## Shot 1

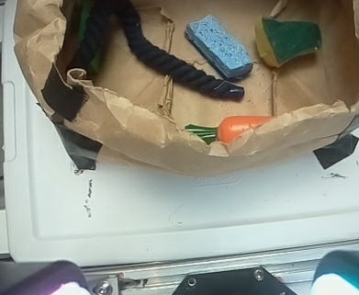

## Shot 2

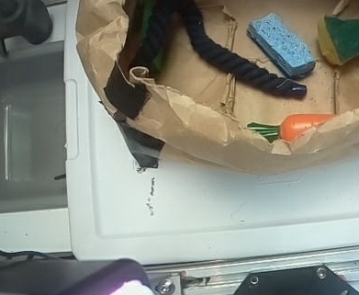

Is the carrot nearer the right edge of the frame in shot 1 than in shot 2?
No.
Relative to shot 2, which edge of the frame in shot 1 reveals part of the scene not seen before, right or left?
Right.
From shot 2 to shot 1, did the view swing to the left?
No.
